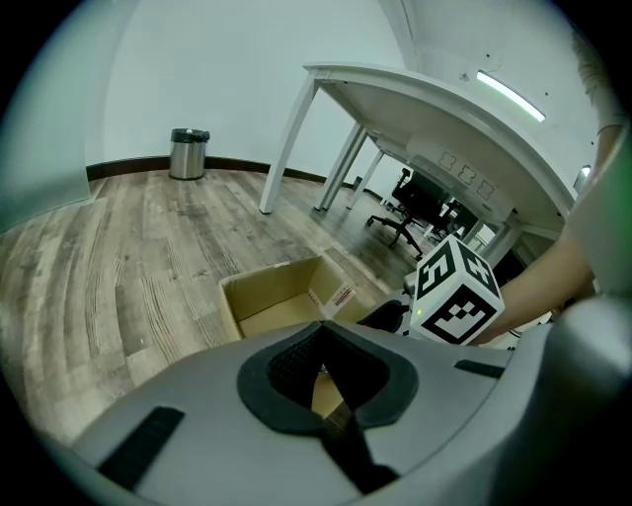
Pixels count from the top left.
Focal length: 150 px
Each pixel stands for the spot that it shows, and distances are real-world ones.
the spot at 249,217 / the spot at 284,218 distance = 20.7cm
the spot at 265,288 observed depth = 33.9cm
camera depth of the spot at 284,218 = 83.8cm
